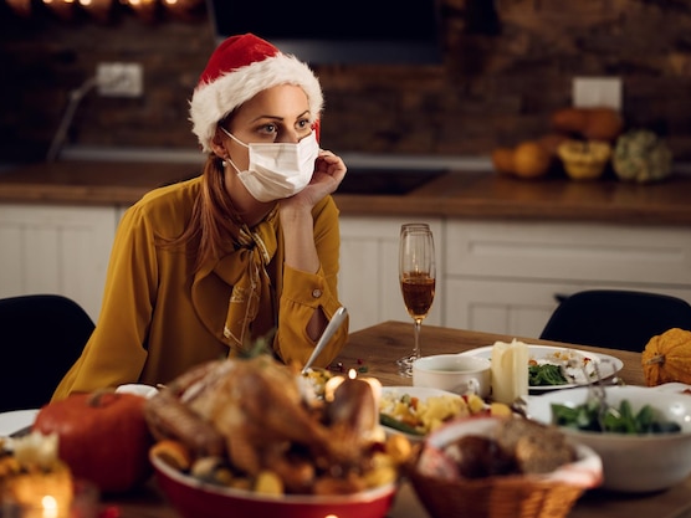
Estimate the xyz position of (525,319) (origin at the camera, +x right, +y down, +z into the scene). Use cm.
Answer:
(50, 17, 336)

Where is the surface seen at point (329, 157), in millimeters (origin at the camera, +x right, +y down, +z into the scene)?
(-30, -195, 2320)

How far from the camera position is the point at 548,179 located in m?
3.70

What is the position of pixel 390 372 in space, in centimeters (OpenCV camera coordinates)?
(7, 19, 200)

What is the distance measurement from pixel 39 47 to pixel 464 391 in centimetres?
294

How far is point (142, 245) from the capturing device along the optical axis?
2.12m

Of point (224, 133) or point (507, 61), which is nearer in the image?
point (224, 133)

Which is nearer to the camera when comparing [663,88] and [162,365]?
[162,365]

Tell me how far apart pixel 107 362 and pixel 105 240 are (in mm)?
1637

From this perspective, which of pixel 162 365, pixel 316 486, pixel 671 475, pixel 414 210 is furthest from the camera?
pixel 414 210

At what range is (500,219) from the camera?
3.32m

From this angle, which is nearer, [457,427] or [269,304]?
[457,427]

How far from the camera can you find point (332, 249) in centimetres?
232

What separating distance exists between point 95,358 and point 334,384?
563 millimetres

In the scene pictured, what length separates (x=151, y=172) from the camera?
12.9 feet

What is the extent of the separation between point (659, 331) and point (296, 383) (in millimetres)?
1374

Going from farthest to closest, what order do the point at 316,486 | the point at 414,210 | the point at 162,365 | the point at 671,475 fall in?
the point at 414,210
the point at 162,365
the point at 671,475
the point at 316,486

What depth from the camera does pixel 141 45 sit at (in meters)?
4.14

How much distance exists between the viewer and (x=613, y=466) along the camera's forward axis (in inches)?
55.4

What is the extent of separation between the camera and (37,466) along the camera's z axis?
1237 mm

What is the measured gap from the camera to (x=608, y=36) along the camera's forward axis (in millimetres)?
3756

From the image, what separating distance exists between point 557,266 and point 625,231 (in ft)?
0.67

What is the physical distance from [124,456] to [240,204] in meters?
0.94
